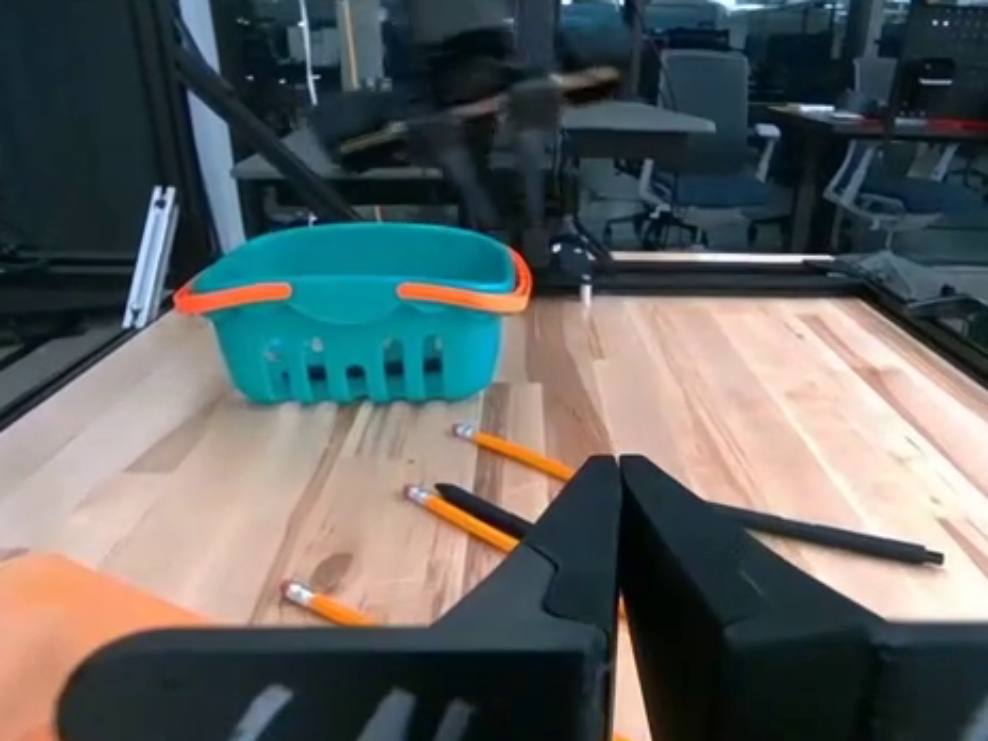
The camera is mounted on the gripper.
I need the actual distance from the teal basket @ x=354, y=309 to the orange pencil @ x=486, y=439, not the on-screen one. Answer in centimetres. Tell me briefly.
My estimate is 12.1 cm.
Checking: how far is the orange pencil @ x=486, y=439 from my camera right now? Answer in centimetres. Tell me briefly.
Depth: 45.8 cm.
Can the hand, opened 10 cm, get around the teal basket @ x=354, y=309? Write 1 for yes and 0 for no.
0
